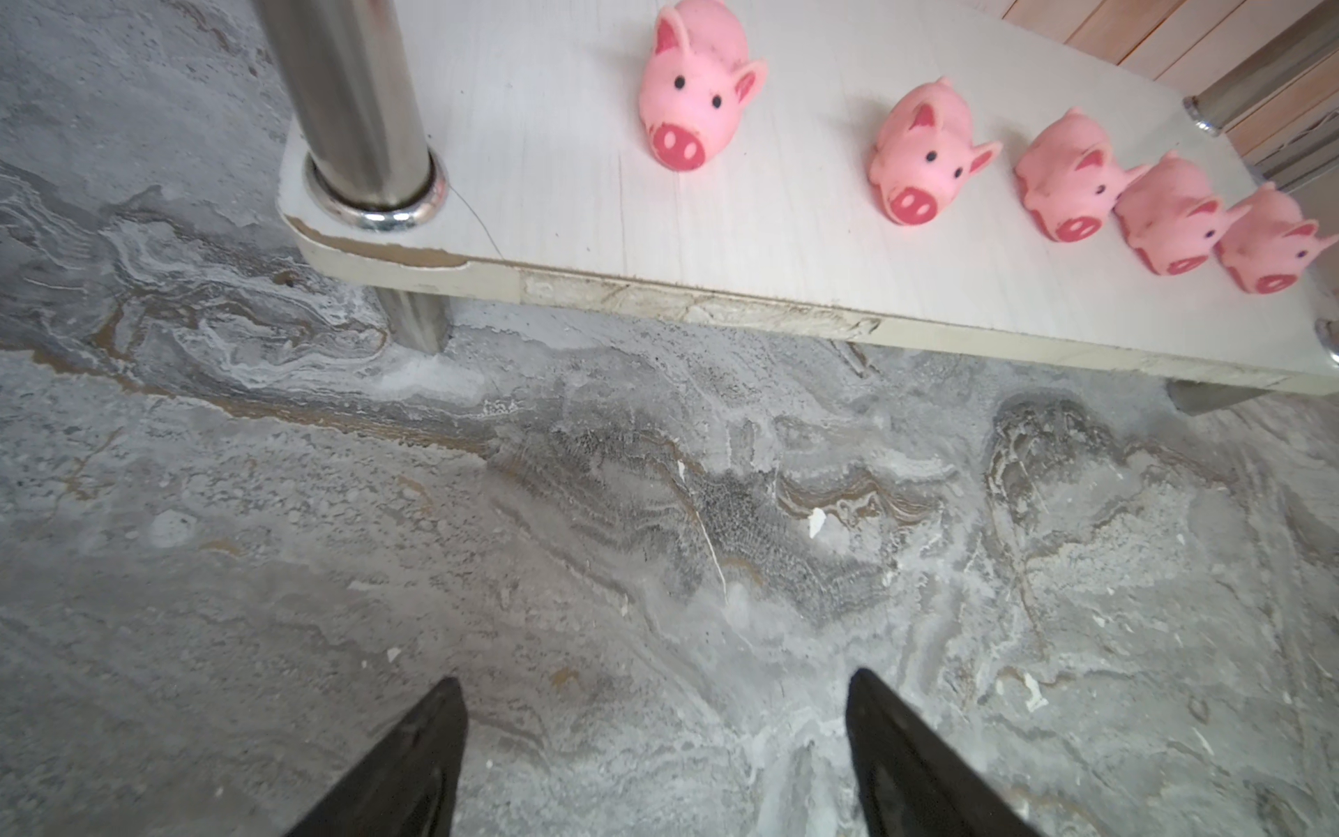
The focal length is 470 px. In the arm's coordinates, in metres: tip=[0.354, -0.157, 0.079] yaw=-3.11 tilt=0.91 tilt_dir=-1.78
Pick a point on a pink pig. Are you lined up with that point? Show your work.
Pink pig: pixel (699, 79)
Going straight down, the gripper lands at: (598, 674)
Gap right in the picture ≈ 0.003 m
Gap up in the picture ≈ 0.141 m
Picture right, in the arm's axes = (cos(yaw), sin(yaw)) = (cos(-3.11), sin(-3.11)) = (-1.000, -0.032)
Picture up, in the arm's axes = (-sin(yaw), cos(yaw)) = (0.032, -1.000)
Move = gap right × picture right + gap up × picture up = 0.003 × (-1.000, -0.032) + 0.141 × (0.032, -1.000) = (0.002, -0.141) m
Goal = tip + move = (0.354, -0.157) + (0.002, -0.141) = (0.356, -0.298) m
Distance to move = √(0.002² + (-0.141)²) = 0.141 m
Lined up (within 0.02 m)? 0.141 ≥ 0.02, so no
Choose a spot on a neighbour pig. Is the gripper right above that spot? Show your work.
Neighbour pig: pixel (1174, 219)
Going straight down, the gripper lands at: (598, 674)
Gap right in the picture ≈ 0.224 m
Gap up in the picture ≈ 0.165 m
Picture right, in the arm's axes = (cos(yaw), sin(yaw)) = (cos(-3.11), sin(-3.11)) = (-1.000, -0.032)
Picture up, in the arm's axes = (-sin(yaw), cos(yaw)) = (0.032, -1.000)
Move = gap right × picture right + gap up × picture up = 0.224 × (-1.000, -0.032) + 0.165 × (0.032, -1.000) = (-0.219, -0.172) m
Goal = tip + move = (0.354, -0.157) + (-0.219, -0.172) = (0.135, -0.329) m
Distance to move = √((-0.219)² + (-0.172)²) = 0.278 m
Lined up (within 0.02 m)? 0.278 ≥ 0.02, so no
